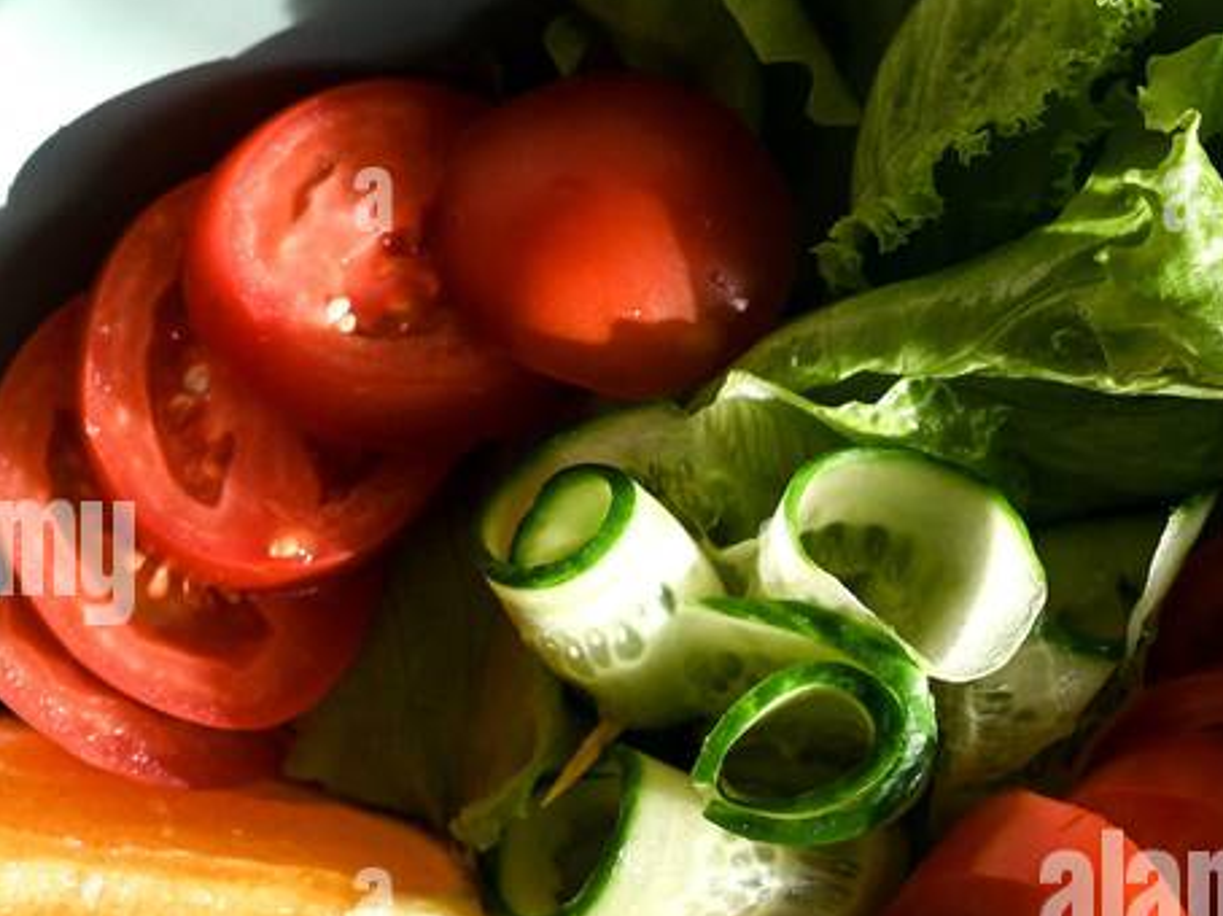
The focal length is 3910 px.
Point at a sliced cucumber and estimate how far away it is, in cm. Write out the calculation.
Pixel: (672, 871)
Opposite edges: (486, 858), (893, 885)
Size in pixels = √((893 - 486)² + (885 - 858)²) = 408 px
True size ≈ 4.5 cm
Distance = focal length × true size / size in pixels = 3910 × 4.5 / 408 = 43.1 cm
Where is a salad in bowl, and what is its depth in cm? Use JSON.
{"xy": [569, 755], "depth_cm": 43.9}
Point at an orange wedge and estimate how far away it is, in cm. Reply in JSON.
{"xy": [114, 879], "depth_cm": 42.8}
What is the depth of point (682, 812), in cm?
42.4
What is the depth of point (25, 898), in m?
0.424
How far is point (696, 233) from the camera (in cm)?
43.5
